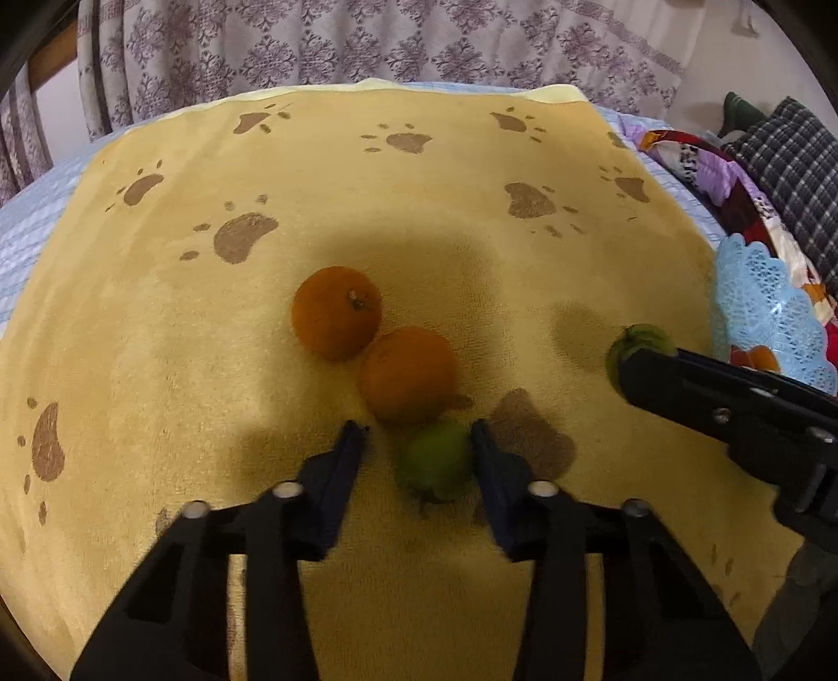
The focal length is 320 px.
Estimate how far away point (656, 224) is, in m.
0.215
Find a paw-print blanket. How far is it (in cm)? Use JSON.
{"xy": [507, 226], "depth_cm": 18.4}
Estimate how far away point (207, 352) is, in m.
0.121
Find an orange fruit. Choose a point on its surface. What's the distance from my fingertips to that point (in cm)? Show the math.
Where the fingertips would meet: pixel (414, 429), depth ≈ 13.1 cm
Orange fruit: pixel (335, 308), depth ≈ 11.6 cm
Ahead = object depth - fingertip depth = 11.6 - 13.1 = -1.5 cm
Right of the fingertips ≈ -2.9 cm
Down from the fingertips ≈ -4.8 cm
Straight-line distance = √(ahead² + right² + down²) = √((-1.5)² + (-2.9)² + (-4.8)²) = 5.8 cm
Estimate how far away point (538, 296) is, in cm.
15.9
